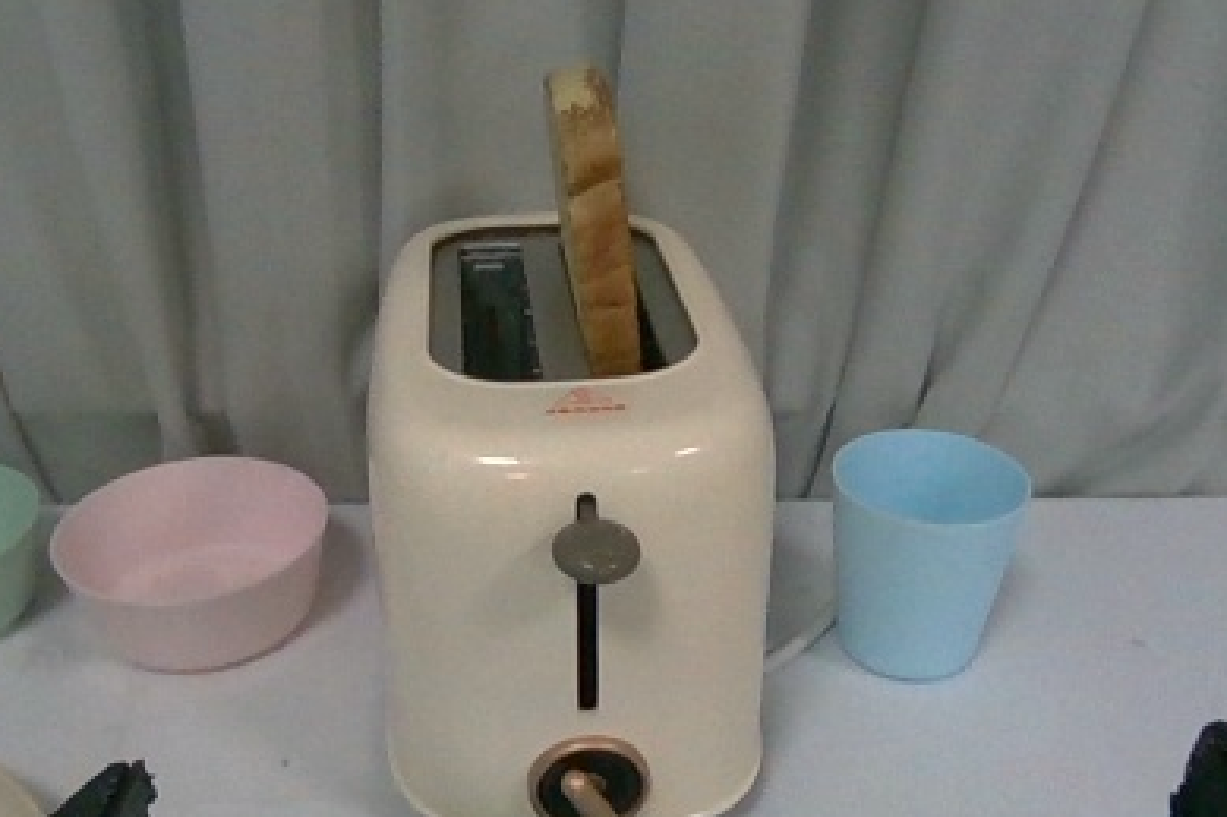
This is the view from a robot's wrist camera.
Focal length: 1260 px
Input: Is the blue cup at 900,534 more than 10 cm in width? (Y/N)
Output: N
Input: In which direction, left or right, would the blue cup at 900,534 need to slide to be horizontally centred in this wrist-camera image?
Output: left
